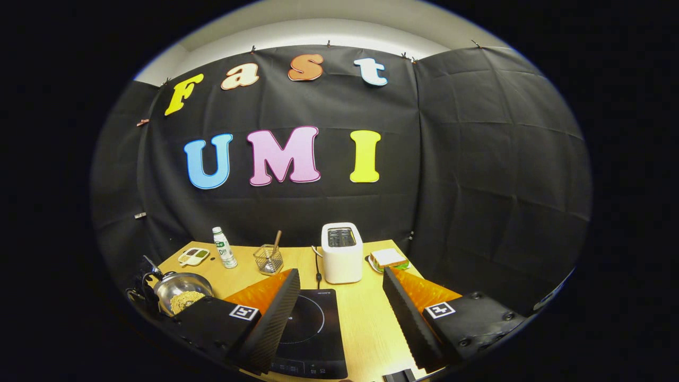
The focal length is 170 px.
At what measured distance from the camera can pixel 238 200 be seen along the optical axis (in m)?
0.829

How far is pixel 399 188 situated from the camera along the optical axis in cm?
95.5

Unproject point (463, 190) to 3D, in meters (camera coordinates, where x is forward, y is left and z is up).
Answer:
(0.721, -0.635, 0.026)

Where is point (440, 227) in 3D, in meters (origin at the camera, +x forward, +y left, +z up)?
(0.846, -0.572, -0.209)

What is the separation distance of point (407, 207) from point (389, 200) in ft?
0.447

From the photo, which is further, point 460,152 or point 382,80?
point 382,80

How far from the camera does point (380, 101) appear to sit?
85.9 centimetres

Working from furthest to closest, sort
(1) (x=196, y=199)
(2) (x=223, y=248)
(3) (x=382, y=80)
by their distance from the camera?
(3) (x=382, y=80) > (1) (x=196, y=199) > (2) (x=223, y=248)

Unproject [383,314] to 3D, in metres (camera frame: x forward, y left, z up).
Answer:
(0.343, -0.114, -0.362)

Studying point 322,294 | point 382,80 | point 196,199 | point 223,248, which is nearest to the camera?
point 322,294

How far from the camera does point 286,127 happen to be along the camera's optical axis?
80.2 cm

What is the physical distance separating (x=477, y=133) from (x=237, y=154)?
4.143ft

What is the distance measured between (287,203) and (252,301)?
834 millimetres

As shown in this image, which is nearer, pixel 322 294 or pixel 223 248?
pixel 322 294

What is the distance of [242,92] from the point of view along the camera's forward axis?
27.44 inches

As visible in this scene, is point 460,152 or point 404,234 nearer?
point 460,152

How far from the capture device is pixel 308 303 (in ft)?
1.184

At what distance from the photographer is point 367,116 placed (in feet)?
2.818

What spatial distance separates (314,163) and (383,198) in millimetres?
441

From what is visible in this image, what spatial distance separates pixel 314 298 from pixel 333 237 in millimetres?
239

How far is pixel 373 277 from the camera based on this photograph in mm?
520

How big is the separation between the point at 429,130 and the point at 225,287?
1356 millimetres

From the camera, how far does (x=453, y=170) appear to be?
766mm
